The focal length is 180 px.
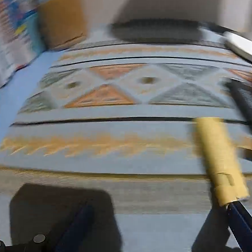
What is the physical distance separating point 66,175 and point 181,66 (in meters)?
0.19

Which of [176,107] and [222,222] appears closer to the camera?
[222,222]

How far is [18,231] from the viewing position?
0.358ft

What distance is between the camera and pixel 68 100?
20.4 centimetres

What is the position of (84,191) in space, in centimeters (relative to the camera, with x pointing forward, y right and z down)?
(12.6, -3.4, 4.9)

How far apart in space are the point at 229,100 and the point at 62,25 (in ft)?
1.07

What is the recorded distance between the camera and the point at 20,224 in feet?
0.37

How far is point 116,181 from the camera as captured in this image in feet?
0.42

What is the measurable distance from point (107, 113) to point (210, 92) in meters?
0.12

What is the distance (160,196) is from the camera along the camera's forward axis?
0.12 m

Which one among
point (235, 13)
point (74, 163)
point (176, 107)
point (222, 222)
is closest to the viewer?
point (222, 222)

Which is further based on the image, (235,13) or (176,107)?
(235,13)

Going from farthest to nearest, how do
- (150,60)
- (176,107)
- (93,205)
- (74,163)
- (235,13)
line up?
(235,13), (150,60), (176,107), (74,163), (93,205)

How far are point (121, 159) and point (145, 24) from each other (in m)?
0.34

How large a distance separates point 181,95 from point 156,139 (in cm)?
6.7

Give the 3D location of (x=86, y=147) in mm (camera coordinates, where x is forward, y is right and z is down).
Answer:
(154, -36, 18)

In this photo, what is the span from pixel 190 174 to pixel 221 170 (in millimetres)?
25

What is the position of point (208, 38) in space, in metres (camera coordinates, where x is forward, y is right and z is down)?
(0.292, 0.154, -0.183)

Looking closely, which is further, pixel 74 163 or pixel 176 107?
pixel 176 107

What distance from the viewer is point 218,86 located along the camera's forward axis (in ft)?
0.62

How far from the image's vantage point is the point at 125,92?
197 millimetres

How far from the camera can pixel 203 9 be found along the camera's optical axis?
0.30m

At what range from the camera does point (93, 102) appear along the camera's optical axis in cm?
19.3
